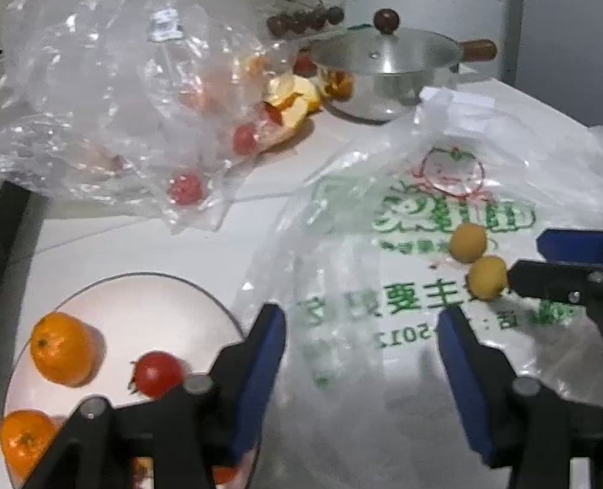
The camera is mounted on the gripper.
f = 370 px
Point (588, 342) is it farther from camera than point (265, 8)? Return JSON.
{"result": false}

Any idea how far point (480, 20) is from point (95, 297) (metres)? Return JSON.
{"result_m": 0.864}

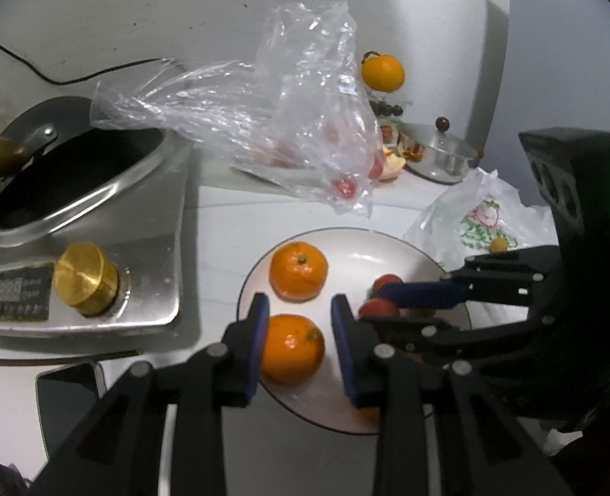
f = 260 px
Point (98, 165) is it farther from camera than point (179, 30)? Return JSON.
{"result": false}

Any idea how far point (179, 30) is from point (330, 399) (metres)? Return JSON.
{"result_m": 0.605}

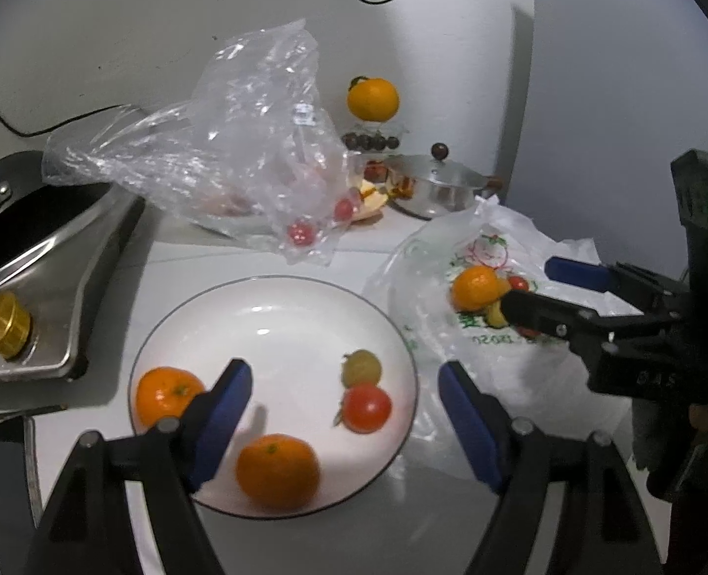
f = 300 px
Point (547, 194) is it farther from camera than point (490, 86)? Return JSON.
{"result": false}

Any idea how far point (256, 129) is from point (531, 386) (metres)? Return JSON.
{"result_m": 0.343}

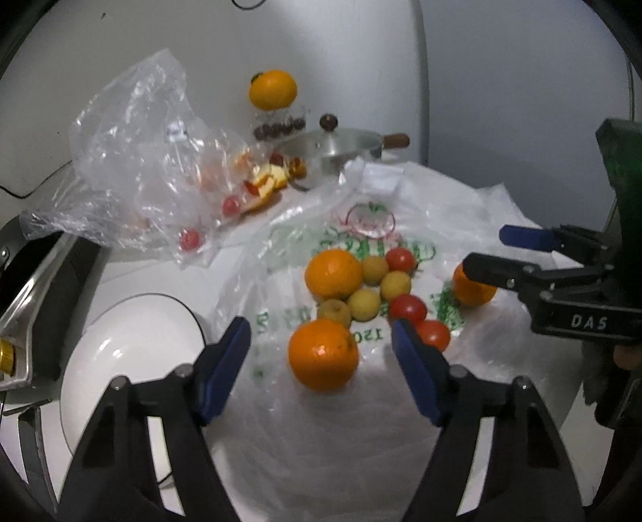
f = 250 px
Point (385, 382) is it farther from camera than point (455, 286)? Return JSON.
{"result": false}

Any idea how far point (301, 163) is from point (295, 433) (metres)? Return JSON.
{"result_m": 0.319}

